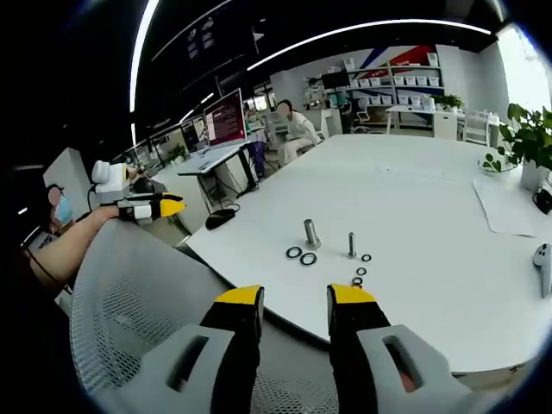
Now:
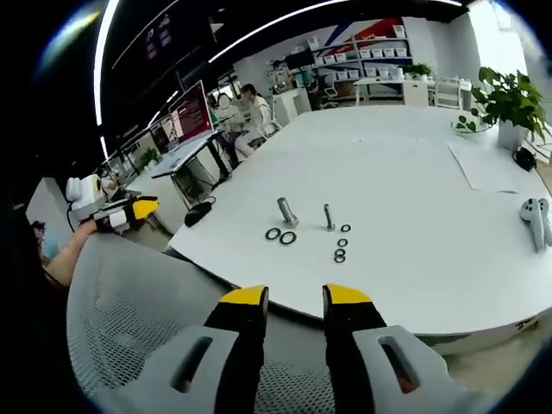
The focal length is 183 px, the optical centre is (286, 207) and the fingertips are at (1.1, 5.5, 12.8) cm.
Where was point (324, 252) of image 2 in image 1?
[342, 278]
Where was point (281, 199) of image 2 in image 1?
[308, 221]
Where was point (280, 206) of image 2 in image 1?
[306, 227]
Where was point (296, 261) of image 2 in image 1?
[313, 284]
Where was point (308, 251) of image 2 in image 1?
[326, 275]
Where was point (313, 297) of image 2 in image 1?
[324, 320]
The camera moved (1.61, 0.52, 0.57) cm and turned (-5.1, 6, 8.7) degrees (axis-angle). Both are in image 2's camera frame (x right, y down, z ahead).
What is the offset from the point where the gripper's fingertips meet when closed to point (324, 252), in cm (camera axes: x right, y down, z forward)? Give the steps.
In image 1: (342, 278)
Lens distortion: small
Corrected for the turn = (342, 278) rotated by (5.1, -6, -8.7) degrees = (329, 251)
Disparity in x = 329 - 324 = 5 px, too small to triangulate
Depth by eye: about 31.1 cm
Right of the camera: about 6.6 cm
Down from the camera: about 7.9 cm
From the fingertips = (right, down, depth) - fingertips = (6.6, 7.9, 31.1) - (1.1, 5.5, 12.8) = (5.5, 2.4, 18.3) cm
If I closed now, would that point be between the fingertips? no
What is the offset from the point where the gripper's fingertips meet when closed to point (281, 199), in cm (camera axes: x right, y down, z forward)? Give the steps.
In image 1: (308, 221)
Lens distortion: small
Corrected for the turn = (308, 221) rotated by (5.1, -6, -8.7) degrees = (289, 203)
Disparity in x = 289 - 281 = 8 px, too small to triangulate
Depth by eye: about 35.6 cm
Right of the camera = (x - centre x) * depth / focal length = (281 - 286) * 35.6 / 183 = -1.0 cm
Down from the camera = (y - centre y) * depth / focal length = (199 - 207) * 35.6 / 183 = -1.6 cm
From the fingertips = (right, down, depth) - fingertips = (-1.0, -1.6, 35.6) - (1.1, 5.5, 12.8) = (-2.1, -7.1, 22.8) cm
If I closed now, would that point be between the fingertips? no
